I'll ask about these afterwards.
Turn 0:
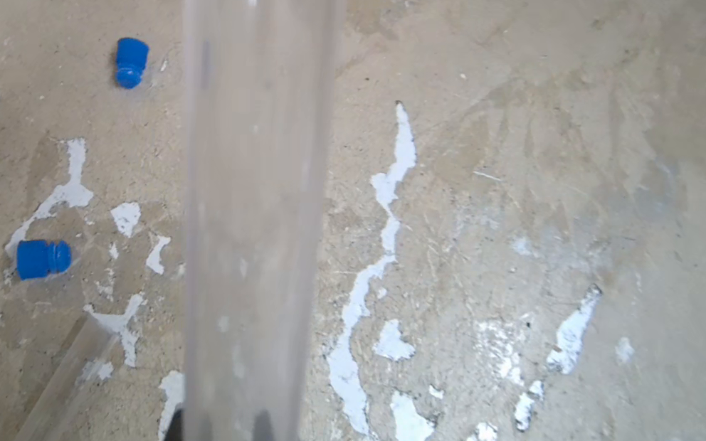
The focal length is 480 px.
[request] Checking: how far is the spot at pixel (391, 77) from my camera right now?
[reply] 10.0 inches
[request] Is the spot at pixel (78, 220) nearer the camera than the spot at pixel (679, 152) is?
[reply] yes
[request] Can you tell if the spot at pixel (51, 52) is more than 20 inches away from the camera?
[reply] no
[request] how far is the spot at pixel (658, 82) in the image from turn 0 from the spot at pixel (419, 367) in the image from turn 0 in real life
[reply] 7.4 inches
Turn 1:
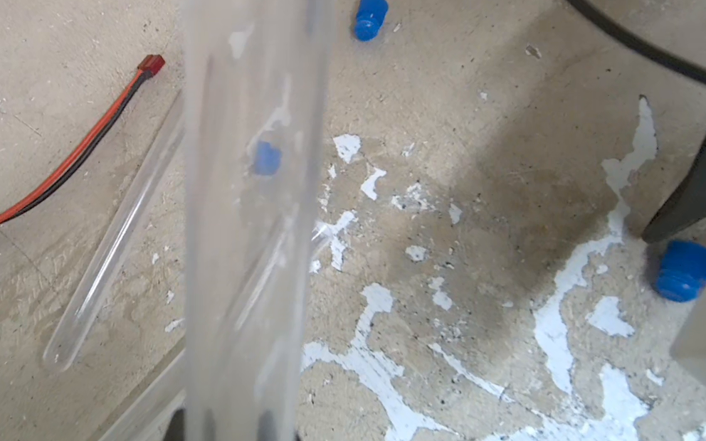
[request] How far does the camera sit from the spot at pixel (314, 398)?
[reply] 8.4 inches
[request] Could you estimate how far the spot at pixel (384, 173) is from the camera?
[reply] 9.9 inches
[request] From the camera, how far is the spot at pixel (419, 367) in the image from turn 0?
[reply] 8.7 inches
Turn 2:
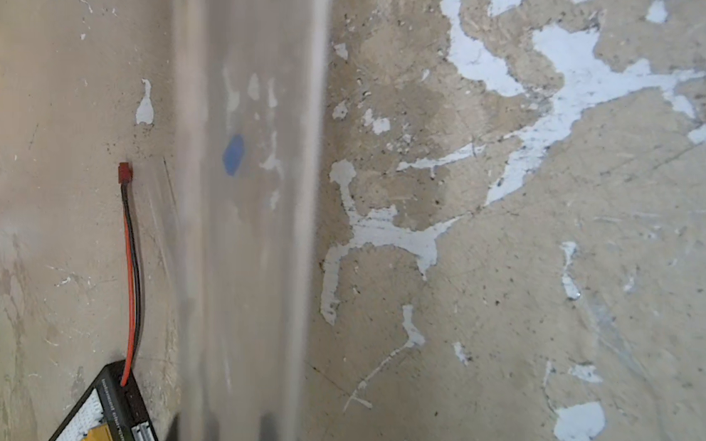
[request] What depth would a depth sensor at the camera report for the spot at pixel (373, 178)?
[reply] 8.7 inches
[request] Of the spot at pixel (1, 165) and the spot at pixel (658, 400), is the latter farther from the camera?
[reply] no
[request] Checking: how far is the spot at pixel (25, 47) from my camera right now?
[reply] 15.8 inches
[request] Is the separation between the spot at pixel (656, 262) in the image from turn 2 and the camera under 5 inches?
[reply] no
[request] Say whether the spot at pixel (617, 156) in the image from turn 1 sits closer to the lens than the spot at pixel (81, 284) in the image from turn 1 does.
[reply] no
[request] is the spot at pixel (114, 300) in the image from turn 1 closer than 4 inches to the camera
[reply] no
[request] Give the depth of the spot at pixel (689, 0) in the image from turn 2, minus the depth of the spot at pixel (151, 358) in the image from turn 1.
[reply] -1.7 inches
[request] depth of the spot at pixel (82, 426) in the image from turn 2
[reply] 13.0 inches
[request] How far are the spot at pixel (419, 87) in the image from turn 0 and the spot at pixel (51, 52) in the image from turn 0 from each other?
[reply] 7.6 inches
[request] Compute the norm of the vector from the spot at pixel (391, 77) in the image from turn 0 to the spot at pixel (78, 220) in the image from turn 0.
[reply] 6.7 inches
